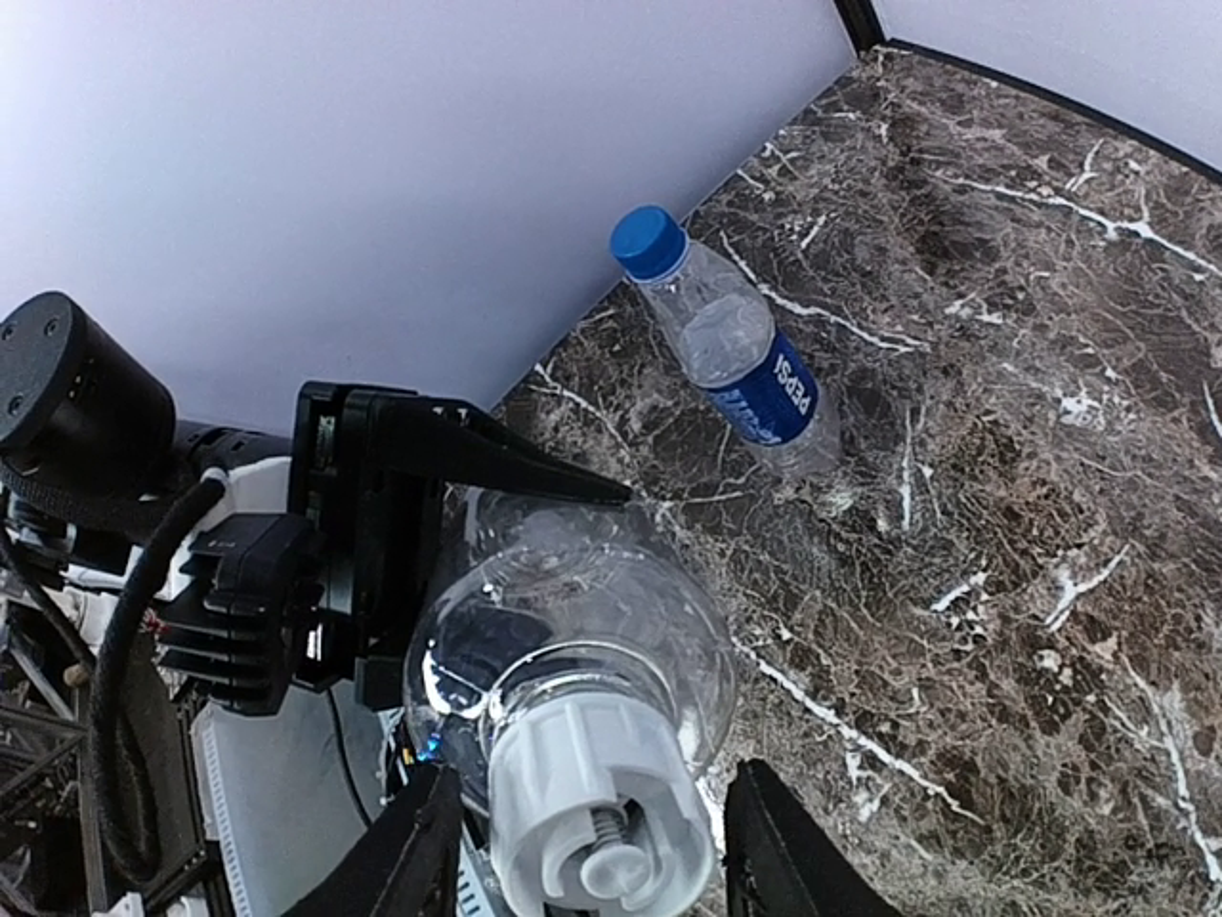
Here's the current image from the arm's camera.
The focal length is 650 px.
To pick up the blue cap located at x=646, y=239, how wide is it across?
2.9 centimetres.
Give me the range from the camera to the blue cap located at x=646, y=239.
26.4 centimetres.
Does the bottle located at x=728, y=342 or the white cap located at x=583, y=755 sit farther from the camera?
The bottle.
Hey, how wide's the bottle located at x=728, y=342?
5.2 centimetres.
